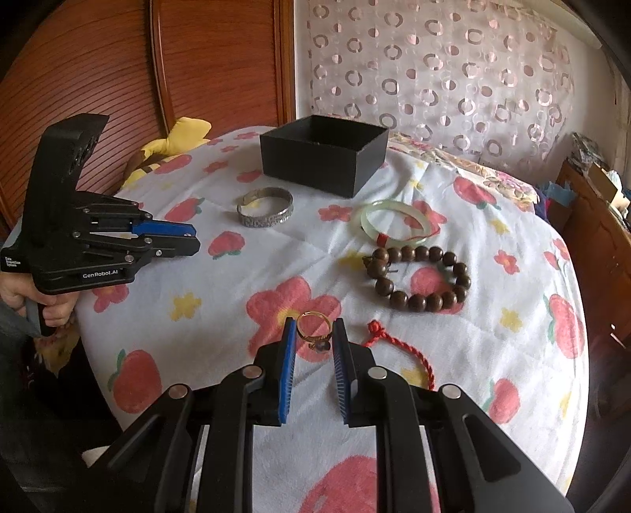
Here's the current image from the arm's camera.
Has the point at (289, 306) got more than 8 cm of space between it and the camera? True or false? True
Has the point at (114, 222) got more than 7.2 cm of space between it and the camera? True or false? True
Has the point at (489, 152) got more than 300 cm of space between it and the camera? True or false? False
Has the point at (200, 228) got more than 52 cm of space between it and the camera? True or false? False
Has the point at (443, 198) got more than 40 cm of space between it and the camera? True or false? False
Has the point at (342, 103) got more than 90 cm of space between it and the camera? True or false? True
